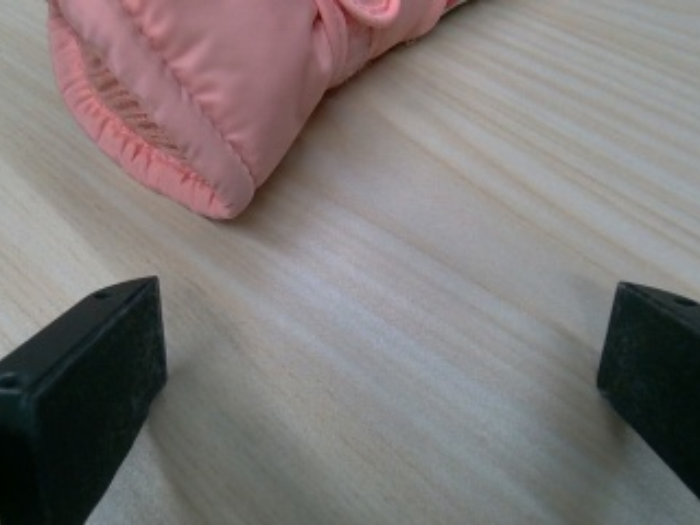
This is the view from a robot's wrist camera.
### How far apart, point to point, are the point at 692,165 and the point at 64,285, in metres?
approximately 0.161 metres

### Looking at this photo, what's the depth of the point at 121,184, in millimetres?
approximately 121 millimetres

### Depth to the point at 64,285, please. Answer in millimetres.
approximately 108 millimetres

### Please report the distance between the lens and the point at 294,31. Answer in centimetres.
approximately 9.8 centimetres

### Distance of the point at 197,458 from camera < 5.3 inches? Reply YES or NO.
YES

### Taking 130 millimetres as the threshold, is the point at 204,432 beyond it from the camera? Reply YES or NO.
NO

